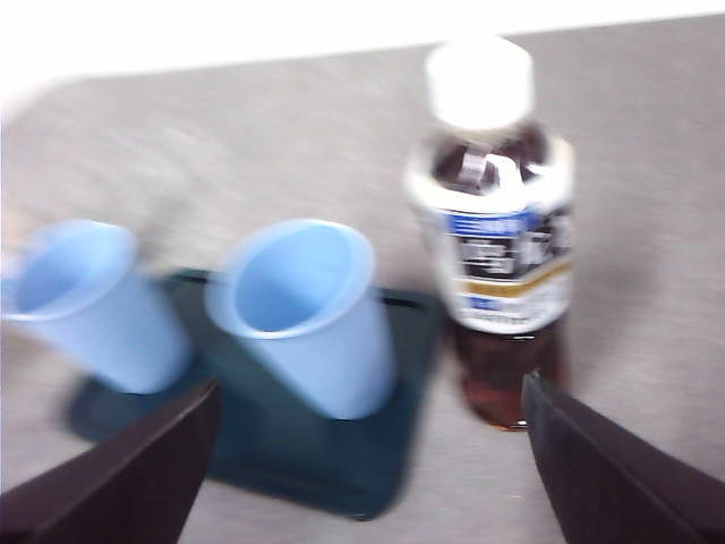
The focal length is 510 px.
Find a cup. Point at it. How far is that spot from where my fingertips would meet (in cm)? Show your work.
Where the fingertips would meet: at (375, 393), depth ≈ 12.3 cm
Cup: at (64, 272), depth ≈ 35.7 cm
Forward = object depth − fingertip depth = 35.7 − 12.3 = 23.4 cm
Right of the fingertips ≈ -21.5 cm
Down from the fingertips ≈ -2.8 cm
Total distance = √(forward² + right² + down²) = √(23.4² + (-21.5)² + (-2.8)²) = 31.9 cm
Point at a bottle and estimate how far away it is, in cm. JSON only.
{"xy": [489, 181], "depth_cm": 18.1}
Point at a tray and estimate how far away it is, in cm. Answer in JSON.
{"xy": [333, 465], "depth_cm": 30.7}
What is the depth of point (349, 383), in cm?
28.9
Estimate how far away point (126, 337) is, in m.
0.33
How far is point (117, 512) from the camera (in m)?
0.08
